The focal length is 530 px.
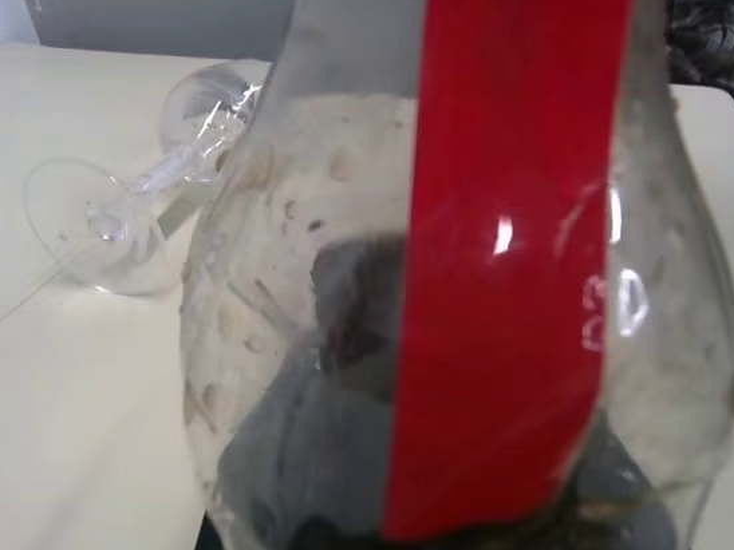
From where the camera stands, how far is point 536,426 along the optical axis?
0.306 ft

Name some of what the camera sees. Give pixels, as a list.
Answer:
- drink (338,499)
- wine glass (150,197)

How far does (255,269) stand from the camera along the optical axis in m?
0.157

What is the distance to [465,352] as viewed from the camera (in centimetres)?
10.0

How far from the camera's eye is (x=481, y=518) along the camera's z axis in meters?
0.076

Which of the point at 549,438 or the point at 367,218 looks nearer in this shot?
the point at 549,438

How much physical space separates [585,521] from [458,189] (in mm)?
74

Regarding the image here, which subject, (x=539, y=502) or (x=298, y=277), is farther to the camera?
(x=298, y=277)

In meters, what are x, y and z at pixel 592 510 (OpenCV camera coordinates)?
(0.038, 0.040, 0.087)

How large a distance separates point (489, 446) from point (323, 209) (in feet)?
0.284

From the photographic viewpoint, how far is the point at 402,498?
0.290 ft

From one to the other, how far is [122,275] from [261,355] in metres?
0.151

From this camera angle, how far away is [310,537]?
8.6 centimetres

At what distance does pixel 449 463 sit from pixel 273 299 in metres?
0.080

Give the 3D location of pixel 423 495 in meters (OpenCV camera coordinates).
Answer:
(0.010, 0.038, 0.089)

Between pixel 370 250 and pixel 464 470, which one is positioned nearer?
pixel 464 470

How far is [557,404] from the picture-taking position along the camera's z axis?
10.1 cm

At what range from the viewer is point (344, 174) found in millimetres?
146
